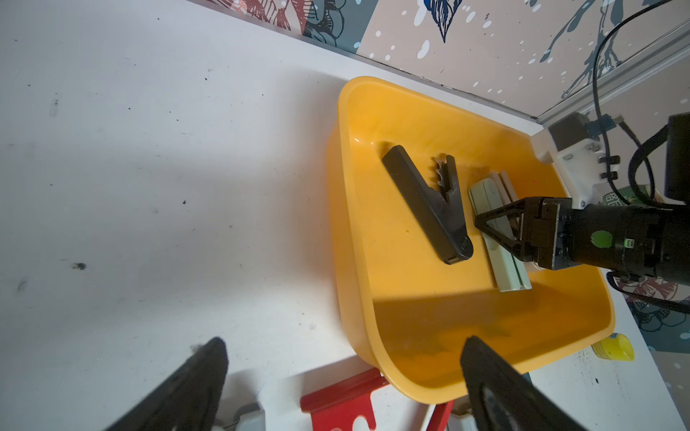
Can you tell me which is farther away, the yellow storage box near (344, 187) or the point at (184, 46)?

point at (184, 46)

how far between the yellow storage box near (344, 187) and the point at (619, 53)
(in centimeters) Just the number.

69.8

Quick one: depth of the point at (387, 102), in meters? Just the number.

0.249

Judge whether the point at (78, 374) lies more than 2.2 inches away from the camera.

Yes

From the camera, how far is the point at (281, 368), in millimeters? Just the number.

178

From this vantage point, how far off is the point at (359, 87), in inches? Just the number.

8.5

